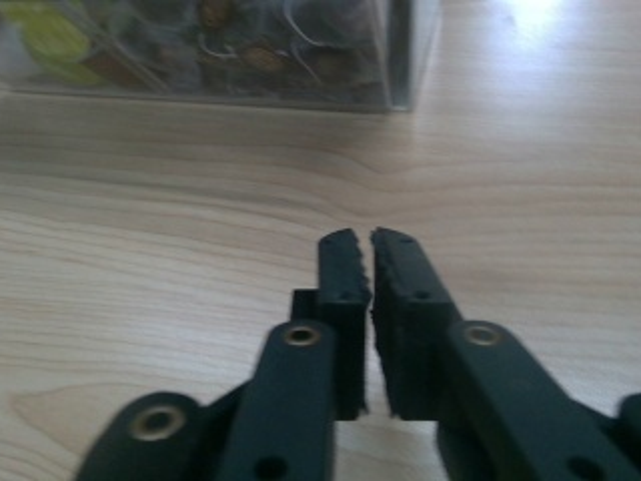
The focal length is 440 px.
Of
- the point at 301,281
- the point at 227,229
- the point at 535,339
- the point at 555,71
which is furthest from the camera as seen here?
the point at 555,71

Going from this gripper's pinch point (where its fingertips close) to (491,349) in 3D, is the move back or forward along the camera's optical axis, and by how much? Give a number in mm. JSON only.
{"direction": "back", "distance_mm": 48}

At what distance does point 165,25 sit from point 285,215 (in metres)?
0.10

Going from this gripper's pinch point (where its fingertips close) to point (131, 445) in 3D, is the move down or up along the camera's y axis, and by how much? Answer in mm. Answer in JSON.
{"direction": "down", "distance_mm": 18}

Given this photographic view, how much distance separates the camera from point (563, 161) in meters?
0.18

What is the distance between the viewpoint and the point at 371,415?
0.420 ft

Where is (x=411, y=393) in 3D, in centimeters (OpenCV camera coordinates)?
(1.6, 2.7, 7.7)

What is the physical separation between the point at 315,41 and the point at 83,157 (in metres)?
0.14

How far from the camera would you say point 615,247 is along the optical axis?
0.15 meters

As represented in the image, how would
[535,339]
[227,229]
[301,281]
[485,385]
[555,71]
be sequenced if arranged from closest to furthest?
[485,385], [535,339], [301,281], [227,229], [555,71]

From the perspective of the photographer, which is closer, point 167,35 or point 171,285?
point 171,285

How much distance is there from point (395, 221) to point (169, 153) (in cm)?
12.1

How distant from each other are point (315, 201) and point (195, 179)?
0.06 meters

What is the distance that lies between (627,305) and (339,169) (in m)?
0.12

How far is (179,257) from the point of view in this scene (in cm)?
17.7

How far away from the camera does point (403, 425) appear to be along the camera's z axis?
0.12m

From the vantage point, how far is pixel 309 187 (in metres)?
0.19

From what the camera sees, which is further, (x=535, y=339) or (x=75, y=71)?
(x=75, y=71)

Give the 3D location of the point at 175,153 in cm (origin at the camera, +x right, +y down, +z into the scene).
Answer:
(-7.2, -4.4, 21.8)

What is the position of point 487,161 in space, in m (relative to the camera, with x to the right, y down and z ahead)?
(0.071, -0.034, 0.183)

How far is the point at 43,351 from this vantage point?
15.9cm

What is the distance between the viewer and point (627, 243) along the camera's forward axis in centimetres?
14.9

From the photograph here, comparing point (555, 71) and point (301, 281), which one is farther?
point (555, 71)

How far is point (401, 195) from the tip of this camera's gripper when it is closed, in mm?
75

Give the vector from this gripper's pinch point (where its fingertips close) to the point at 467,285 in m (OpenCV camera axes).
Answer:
(0.040, 0.009, 0.037)

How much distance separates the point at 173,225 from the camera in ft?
0.62

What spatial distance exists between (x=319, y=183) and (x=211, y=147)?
64mm
